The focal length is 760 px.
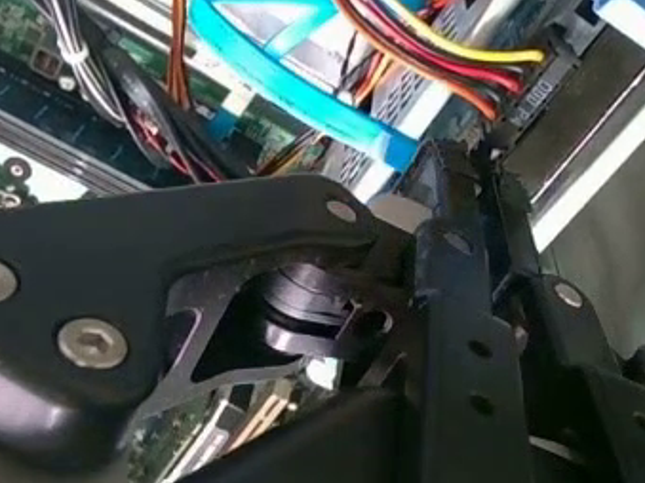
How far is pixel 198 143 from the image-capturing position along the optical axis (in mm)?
262

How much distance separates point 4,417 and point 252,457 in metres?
0.022

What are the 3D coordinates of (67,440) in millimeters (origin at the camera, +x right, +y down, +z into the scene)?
(-22, 17, 68)

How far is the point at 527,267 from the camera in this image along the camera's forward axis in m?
0.126

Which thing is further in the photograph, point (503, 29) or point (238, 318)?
point (503, 29)

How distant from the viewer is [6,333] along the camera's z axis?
7.0 cm

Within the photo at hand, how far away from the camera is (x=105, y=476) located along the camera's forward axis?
7.2 centimetres

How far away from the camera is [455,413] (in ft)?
0.254

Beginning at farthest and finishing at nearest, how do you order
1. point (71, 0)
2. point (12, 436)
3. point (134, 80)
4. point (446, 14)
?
point (134, 80) > point (71, 0) > point (446, 14) > point (12, 436)

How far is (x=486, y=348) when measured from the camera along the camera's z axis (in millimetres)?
90

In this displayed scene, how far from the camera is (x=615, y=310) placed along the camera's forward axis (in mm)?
237

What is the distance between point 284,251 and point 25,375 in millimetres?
40

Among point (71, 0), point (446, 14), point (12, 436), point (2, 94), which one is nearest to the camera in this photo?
point (12, 436)

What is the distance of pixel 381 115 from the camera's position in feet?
0.690

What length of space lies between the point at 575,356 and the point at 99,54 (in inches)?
7.55

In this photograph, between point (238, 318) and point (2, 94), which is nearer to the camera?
point (238, 318)

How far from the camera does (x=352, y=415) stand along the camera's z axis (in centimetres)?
8.1

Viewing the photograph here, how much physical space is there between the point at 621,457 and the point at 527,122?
84 mm

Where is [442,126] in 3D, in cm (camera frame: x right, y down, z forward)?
(2.7, -2.6, 17.0)

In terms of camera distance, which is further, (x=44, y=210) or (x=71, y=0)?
(x=71, y=0)

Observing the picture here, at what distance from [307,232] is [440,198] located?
0.035 m

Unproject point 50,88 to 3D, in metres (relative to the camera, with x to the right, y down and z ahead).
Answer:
(-0.107, -0.061, 0.313)

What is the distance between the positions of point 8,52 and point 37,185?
6.1cm
